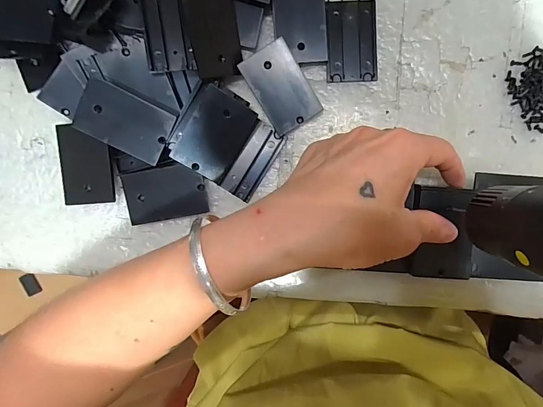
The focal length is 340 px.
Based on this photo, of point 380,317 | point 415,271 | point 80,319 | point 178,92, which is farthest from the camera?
point 380,317

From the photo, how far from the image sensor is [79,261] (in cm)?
26.1

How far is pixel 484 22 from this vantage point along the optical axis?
0.228m

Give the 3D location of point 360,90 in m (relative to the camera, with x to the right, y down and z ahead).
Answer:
(0.065, -0.081, 0.238)

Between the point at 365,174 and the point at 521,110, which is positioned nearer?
the point at 365,174

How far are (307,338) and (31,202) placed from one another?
0.775 feet

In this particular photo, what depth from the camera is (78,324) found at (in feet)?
0.608

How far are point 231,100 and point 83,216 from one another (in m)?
0.135

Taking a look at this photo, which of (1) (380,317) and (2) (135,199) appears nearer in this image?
(2) (135,199)

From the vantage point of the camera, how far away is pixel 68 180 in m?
0.255

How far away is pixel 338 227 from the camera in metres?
0.155

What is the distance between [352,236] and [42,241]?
0.740ft

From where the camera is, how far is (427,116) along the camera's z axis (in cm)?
23.4

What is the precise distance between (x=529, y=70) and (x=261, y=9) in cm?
19.3

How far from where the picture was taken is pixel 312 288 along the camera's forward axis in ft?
0.824

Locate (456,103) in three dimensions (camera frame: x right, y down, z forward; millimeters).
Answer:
(134, -72, 232)

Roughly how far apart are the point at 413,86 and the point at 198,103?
0.150 metres

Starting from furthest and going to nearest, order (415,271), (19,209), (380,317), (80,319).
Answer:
1. (380,317)
2. (19,209)
3. (415,271)
4. (80,319)

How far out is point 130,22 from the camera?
0.749 feet

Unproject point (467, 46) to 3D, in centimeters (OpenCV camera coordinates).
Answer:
(14.1, -11.2, 22.9)

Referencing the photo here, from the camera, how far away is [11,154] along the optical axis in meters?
0.266

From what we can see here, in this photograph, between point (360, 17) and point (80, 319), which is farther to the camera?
point (360, 17)

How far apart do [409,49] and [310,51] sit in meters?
0.071
